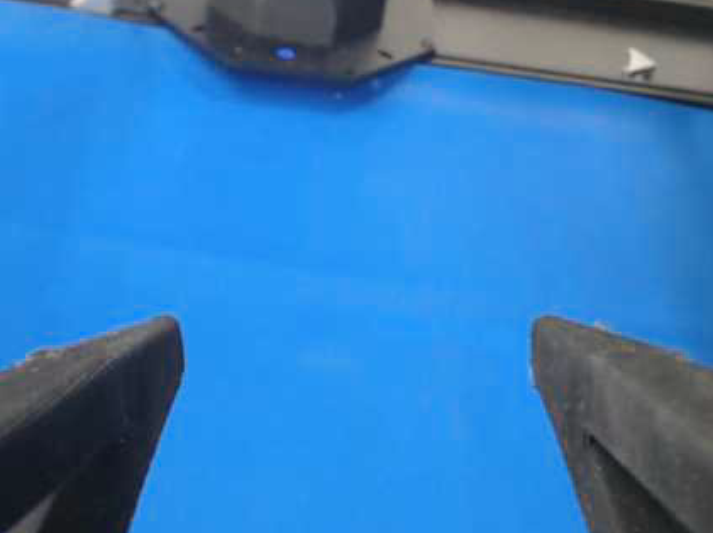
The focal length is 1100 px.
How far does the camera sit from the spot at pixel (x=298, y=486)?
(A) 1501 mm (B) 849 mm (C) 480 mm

(C) 480 mm

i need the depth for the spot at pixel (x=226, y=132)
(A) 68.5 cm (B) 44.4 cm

(A) 68.5 cm

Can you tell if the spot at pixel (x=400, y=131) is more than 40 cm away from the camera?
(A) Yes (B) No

(A) Yes

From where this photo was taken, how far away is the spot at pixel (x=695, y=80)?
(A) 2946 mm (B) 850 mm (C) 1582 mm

(B) 850 mm

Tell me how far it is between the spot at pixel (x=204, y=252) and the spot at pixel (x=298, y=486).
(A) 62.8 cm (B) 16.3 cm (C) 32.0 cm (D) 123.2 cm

(B) 16.3 cm

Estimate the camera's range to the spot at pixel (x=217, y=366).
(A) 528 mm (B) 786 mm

(A) 528 mm

